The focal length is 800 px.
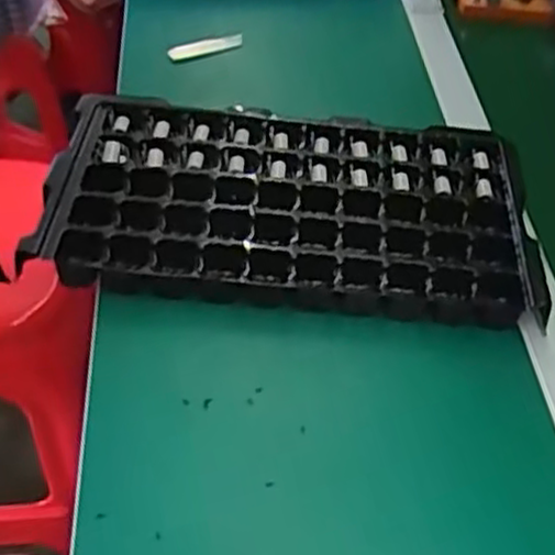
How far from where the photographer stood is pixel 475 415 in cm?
51.0

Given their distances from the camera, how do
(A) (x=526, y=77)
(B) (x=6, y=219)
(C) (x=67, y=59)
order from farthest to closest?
(C) (x=67, y=59) → (B) (x=6, y=219) → (A) (x=526, y=77)

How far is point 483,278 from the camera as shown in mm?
560

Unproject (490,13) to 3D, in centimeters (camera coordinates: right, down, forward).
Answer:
(23.3, -28.7, 88.3)

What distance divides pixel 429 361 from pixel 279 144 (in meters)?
0.225

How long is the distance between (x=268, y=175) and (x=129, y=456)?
9.97 inches

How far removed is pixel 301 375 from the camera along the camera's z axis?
52.1 cm

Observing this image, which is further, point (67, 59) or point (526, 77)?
point (67, 59)

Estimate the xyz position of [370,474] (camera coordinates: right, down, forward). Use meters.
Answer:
(0.056, 0.118, 0.475)

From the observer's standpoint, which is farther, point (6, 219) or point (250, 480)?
point (6, 219)

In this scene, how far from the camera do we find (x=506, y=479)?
1.595ft

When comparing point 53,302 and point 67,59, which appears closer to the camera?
point 53,302

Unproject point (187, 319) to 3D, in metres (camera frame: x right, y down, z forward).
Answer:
(-0.061, 0.028, 0.542)

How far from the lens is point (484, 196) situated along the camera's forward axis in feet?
2.043

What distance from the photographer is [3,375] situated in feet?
2.846

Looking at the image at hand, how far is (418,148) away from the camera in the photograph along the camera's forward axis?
66.0 centimetres

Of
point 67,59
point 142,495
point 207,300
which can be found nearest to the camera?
point 142,495

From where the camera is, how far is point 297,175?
636mm

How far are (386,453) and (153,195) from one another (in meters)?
0.257

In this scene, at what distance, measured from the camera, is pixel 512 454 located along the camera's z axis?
0.497 meters

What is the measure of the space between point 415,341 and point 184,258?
0.170 m

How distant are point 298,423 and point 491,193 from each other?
25.5 cm

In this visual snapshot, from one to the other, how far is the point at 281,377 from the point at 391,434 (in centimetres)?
8.0
